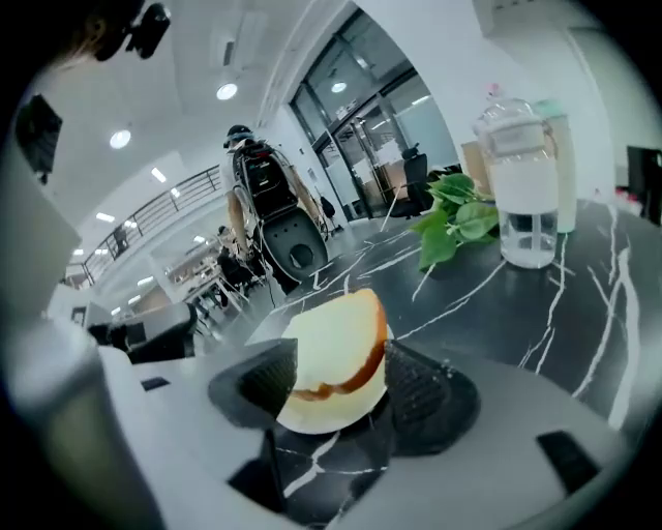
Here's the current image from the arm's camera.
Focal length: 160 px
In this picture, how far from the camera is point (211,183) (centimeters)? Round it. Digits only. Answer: 357
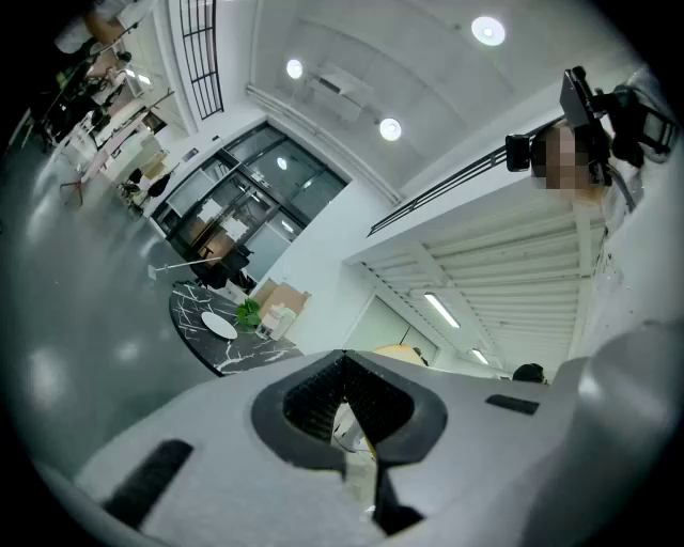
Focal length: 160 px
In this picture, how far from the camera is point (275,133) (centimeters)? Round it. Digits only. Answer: 400
